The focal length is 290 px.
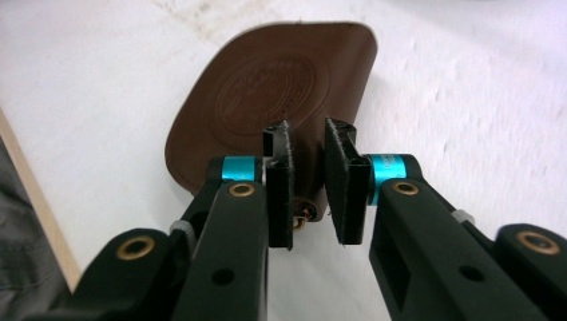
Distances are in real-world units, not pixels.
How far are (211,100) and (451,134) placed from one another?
0.405 ft

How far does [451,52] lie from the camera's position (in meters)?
0.176

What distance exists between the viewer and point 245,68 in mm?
151

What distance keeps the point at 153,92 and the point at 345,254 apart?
0.157 m

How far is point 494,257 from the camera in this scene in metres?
0.060

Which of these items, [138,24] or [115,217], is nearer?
[115,217]

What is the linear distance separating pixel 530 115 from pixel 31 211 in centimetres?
39.2

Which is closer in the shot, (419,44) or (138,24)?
(419,44)

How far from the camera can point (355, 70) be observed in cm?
14.0

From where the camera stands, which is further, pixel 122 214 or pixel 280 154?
pixel 122 214

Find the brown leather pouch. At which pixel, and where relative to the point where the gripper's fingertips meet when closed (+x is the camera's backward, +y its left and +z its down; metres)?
(273,99), offset (-0.021, 0.013, -0.034)

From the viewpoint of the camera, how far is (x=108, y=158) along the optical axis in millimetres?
170

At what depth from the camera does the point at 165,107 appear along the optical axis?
7.25 inches

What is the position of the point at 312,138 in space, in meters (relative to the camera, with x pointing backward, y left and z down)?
(-0.114, -0.011, -0.008)

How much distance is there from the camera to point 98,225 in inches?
5.85

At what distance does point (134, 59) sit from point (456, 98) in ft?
0.709

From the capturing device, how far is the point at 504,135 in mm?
143

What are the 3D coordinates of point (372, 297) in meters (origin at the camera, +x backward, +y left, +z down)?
(-0.116, -0.036, 0.055)
